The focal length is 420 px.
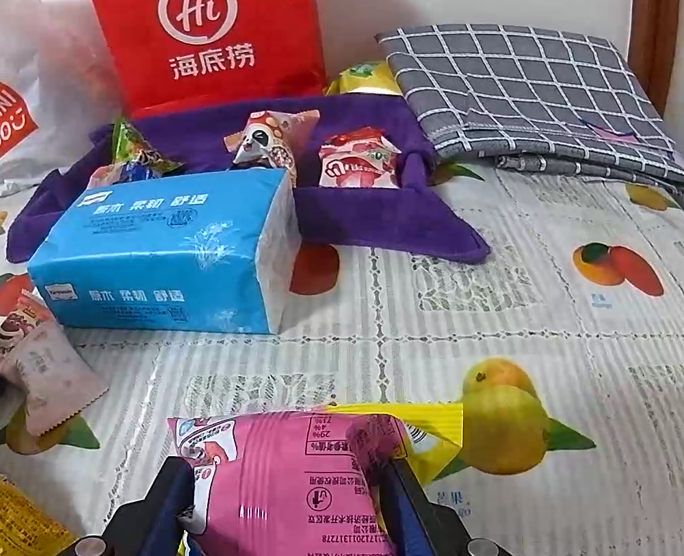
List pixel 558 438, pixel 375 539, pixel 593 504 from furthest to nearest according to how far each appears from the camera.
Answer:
pixel 558 438
pixel 593 504
pixel 375 539

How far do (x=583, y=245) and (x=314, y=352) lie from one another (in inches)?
8.51

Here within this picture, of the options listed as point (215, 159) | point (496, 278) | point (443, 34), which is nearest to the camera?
point (496, 278)

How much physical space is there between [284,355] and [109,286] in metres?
0.107

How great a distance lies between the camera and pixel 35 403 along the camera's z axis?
0.179 meters

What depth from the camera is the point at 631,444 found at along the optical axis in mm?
164

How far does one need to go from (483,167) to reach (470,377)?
0.228 meters

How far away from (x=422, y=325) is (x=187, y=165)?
0.950ft

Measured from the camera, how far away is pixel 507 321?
22.7 cm

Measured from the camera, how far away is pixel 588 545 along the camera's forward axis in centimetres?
13.1

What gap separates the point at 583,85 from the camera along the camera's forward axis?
1.378ft

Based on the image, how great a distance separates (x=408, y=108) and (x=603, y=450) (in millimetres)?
330

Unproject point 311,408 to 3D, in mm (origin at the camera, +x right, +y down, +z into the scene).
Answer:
(-14, 61, 190)

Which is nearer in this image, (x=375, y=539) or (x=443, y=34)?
(x=375, y=539)

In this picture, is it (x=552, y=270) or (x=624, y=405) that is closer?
(x=624, y=405)

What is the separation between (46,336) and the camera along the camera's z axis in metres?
0.203

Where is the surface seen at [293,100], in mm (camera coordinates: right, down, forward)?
(-46, -192, 424)

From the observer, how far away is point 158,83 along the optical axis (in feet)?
1.368

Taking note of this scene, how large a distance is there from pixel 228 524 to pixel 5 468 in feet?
0.589

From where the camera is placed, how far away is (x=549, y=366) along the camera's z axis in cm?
20.3

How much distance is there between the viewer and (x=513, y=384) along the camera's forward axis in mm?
196

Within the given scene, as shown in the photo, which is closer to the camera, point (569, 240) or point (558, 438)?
point (558, 438)

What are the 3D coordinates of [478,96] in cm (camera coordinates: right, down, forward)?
(14.3, -19.2, 39.4)
